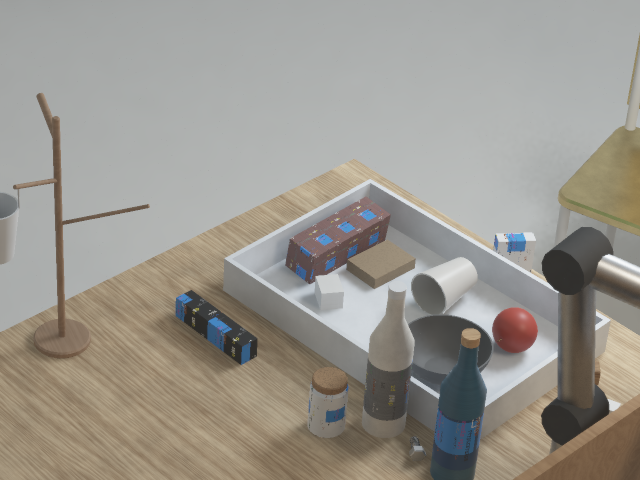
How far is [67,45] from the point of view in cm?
595.7

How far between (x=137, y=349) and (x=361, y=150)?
2.275 metres

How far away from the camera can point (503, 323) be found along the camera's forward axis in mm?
3394

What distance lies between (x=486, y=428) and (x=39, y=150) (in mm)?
2552

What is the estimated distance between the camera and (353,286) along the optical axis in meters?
3.570

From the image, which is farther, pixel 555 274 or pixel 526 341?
pixel 526 341

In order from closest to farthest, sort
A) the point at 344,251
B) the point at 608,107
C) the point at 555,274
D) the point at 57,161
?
the point at 555,274
the point at 57,161
the point at 344,251
the point at 608,107

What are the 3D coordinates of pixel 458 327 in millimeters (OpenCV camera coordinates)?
(252, 159, 3417)

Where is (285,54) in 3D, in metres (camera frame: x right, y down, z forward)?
(-0.110, -0.592, 5.991)

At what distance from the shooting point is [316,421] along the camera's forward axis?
10.508ft

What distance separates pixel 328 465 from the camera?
3171 millimetres

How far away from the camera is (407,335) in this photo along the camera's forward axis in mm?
3130

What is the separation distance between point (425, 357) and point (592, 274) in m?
0.618

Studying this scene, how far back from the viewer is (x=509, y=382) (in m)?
3.369

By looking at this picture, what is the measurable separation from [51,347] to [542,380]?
87.6cm

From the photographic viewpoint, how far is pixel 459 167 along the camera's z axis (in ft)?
18.127

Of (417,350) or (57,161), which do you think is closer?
(57,161)
